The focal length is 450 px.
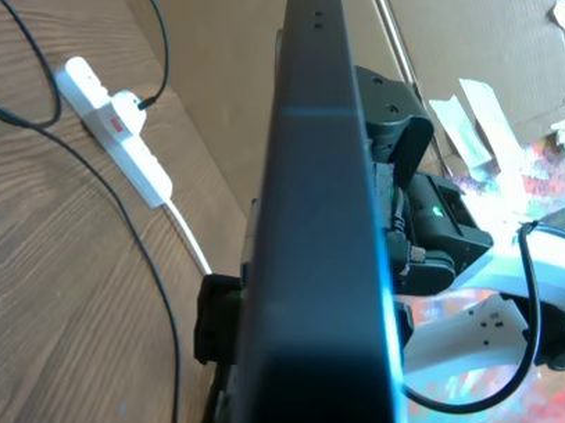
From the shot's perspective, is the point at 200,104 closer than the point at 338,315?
No

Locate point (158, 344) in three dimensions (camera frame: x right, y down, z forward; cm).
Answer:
(-13.7, 14.8, 49.5)

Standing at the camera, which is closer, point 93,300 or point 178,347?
point 93,300

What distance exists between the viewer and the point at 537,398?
1181 millimetres

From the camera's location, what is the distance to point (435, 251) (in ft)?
0.905

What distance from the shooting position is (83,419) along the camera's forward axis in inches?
13.99

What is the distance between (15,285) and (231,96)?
64.5 centimetres

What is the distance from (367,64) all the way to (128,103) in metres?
0.507

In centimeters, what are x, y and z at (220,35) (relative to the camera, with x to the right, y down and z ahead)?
(-12.0, -33.8, 87.7)

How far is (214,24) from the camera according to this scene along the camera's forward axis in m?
0.871

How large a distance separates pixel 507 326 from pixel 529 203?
64.5 cm

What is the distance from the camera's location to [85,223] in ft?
1.525

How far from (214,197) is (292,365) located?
836 millimetres

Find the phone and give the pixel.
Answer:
[315,226]

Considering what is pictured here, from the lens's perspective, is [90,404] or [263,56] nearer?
[90,404]

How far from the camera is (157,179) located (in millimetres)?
610

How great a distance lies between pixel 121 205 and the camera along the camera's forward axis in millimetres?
542

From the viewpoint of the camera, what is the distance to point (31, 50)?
505 mm
